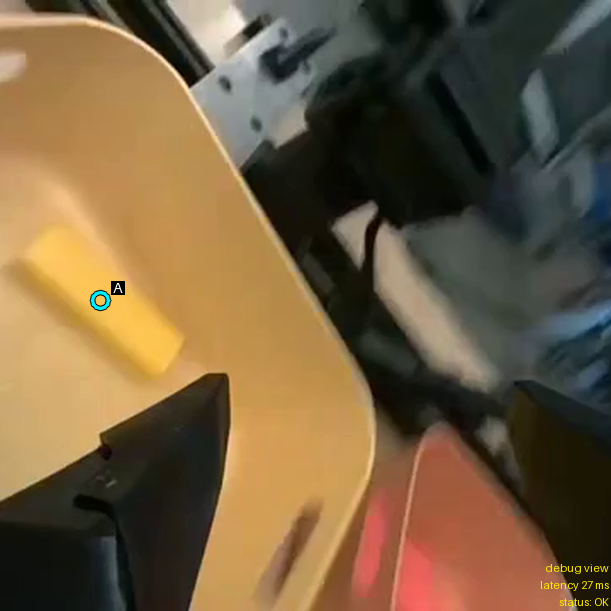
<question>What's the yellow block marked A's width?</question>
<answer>2.5 centimetres.</answer>
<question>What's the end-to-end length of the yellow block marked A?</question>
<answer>7.6 centimetres.</answer>
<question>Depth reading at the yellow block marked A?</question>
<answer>23.4 centimetres.</answer>
